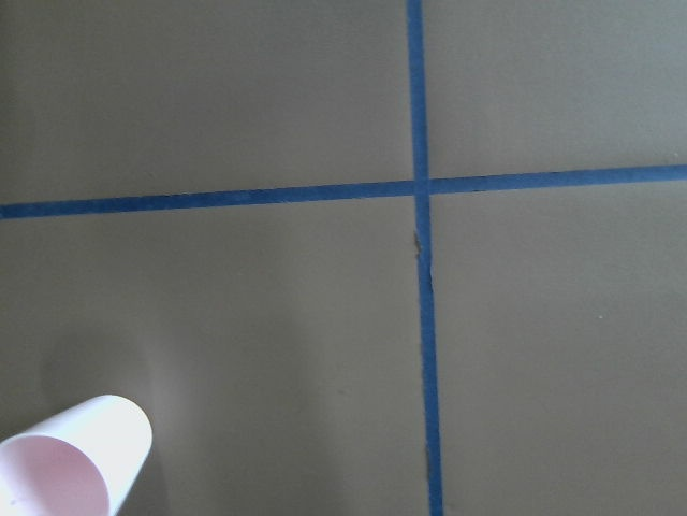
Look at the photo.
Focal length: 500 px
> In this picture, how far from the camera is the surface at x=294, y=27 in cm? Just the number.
32.1
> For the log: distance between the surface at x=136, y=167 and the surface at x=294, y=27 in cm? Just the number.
13.9
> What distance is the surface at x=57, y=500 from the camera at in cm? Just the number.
28.2
